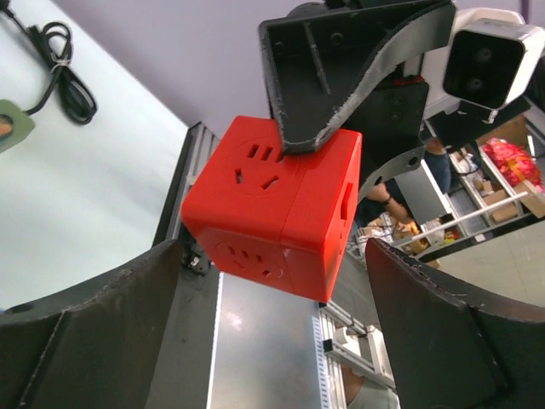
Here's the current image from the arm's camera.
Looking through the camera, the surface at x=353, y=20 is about 155 millimeters away.
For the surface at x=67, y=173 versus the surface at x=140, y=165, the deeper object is the surface at x=140, y=165.
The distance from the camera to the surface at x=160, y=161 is 656 millimeters.
